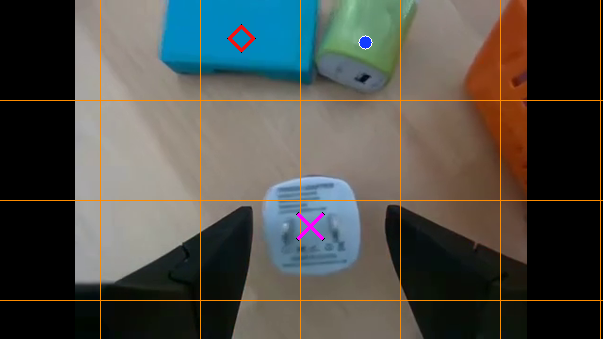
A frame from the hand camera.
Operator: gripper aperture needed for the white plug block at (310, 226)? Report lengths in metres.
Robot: ~0.029 m
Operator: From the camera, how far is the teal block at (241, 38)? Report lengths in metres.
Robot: ~0.121 m
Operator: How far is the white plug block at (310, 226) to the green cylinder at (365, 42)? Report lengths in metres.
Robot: ~0.065 m
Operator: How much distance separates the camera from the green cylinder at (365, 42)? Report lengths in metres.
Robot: ~0.104 m
